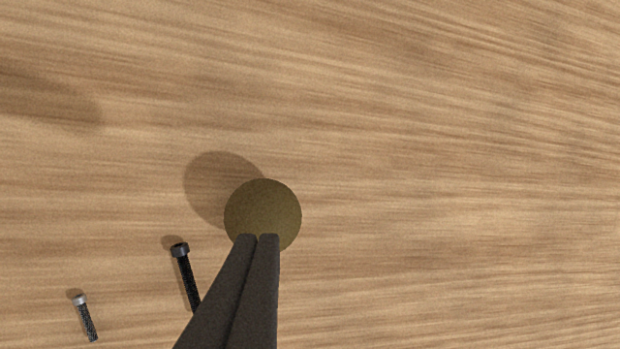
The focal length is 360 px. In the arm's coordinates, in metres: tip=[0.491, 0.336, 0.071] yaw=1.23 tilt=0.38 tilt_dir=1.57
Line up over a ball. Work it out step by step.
Ball: at (263, 211)
Where the gripper would land: (230, 218)
Error right in the picture ≈ 0.014 m
Error up in the picture ≈ 0.004 m
Picture right, in the arm's axes = (cos(yaw), sin(yaw)) = (cos(1.23), sin(1.23)) = (0.334, 0.942)
Picture up, in the arm's axes = (-sin(yaw), cos(yaw)) = (-0.942, 0.334)
Move = error right × picture right + error up × picture up = 0.014 × (0.334, 0.942) + 0.004 × (-0.942, 0.334) = (0.001, 0.015) m
New position = tip + move = (0.491, 0.336) + (0.001, 0.015) = (0.492, 0.351) m
Length of the move = √(0.001² + 0.015²) = 0.015 m
Lined up to begin with (within 0.02 m)? 0.015 < 0.02, so yes
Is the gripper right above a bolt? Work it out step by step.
Bolt: at (186, 272)
Where the gripper would land: (230, 218)
Error right in the picture ≈ -0.021 m
Error up in the picture ≈ -0.032 m
Picture right, in the arm's axes = (cos(yaw), sin(yaw)) = (cos(1.23), sin(1.23)) = (0.334, 0.942)
Picture up, in the arm's axes = (-sin(yaw), cos(yaw)) = (-0.942, 0.334)
Move = error right × picture right + error up × picture up = -0.021 × (0.334, 0.942) + (-0.032) × (-0.942, 0.334) = (0.023, -0.030) m
New position = tip + move = (0.491, 0.336) + (0.023, -0.030) = (0.514, 0.306) m
Length of the move = √(0.023² + (-0.030)²) = 0.038 m
Lined up (within 0.02 m)? 0.038 ≥ 0.02, so no
